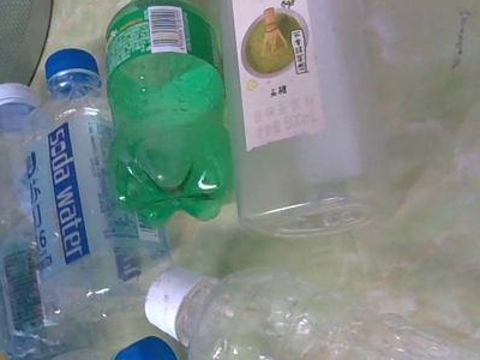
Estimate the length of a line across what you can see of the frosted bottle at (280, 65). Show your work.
Actual span ≈ 5.8 cm
Edges: (225, 71), (366, 57)
Span in pixels = sqrt((366 - 225)^2 + (71 - 57)^2) = 142 px
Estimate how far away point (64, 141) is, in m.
0.24
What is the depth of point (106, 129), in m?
0.25
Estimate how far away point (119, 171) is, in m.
0.21
